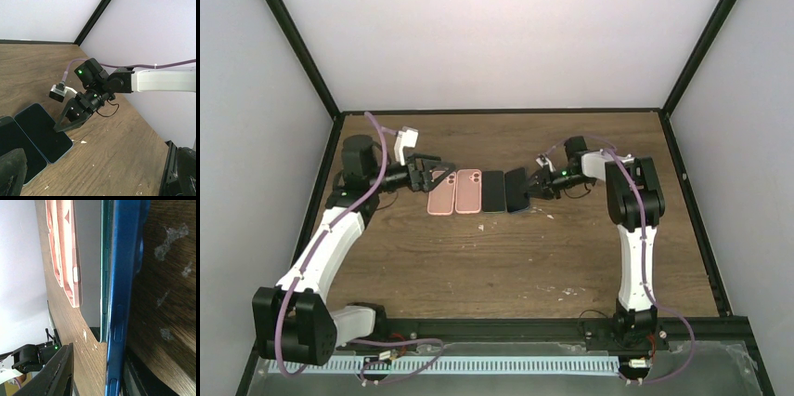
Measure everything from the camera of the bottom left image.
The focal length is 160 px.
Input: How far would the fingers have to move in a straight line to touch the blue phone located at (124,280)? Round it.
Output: about 0.05 m
